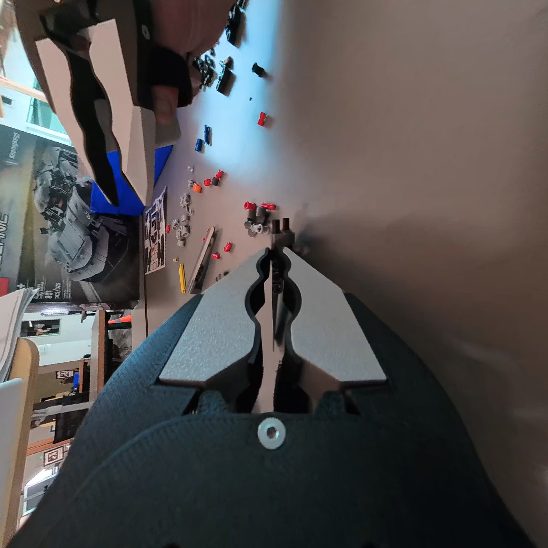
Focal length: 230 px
Depth to the spot at [94, 94], please. (Unit: centimeters)
16.4
Based on this photo, what's the distance between the spot at [547, 160] and the spot at [135, 170]? (Unit: centimeters)
21.0
What's the camera depth reading for the spot at [233, 108]? (Unit: centimeters)
24.6
What depth does the camera see the spot at [547, 160] at? (Unit: centimeters)
7.7
Give the depth of the spot at [135, 170] relative to the camera. (Unit: centimeters)
16.2
